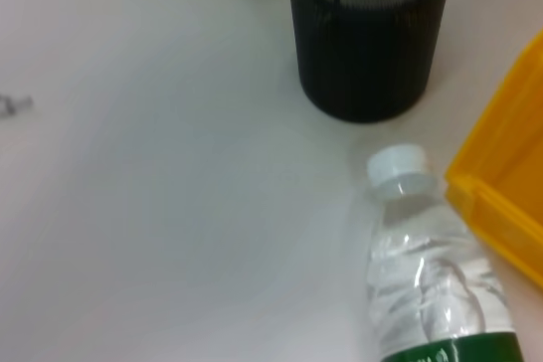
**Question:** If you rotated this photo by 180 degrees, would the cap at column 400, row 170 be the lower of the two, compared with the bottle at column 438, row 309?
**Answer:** yes

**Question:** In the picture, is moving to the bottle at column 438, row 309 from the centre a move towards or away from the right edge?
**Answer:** towards

